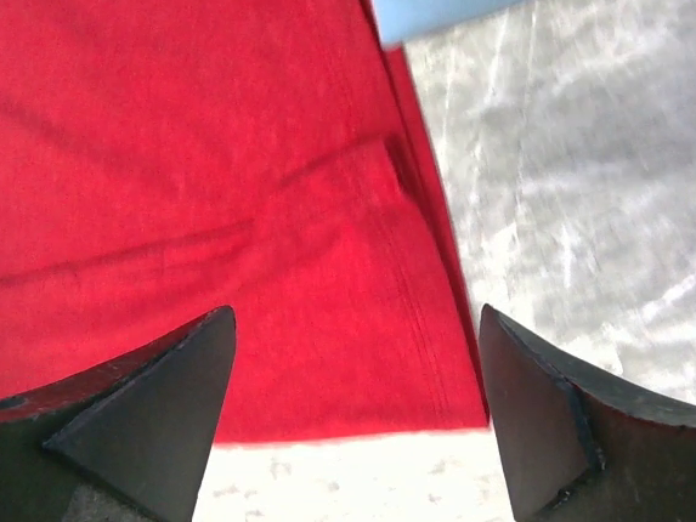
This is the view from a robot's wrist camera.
<question>Distance the end effector must still advance to draw even with the red cloth located at <201, 141>, in cm? Tell me briefly.</question>
<answer>About 10.6 centimeters along the axis.</answer>
<question>To get my fingers lined up with the red cloth located at <201, 141>, which way and how far do I move sideways, in cm? Tell me briefly.</question>
<answer>Estimate: 7.7 centimeters left.</answer>
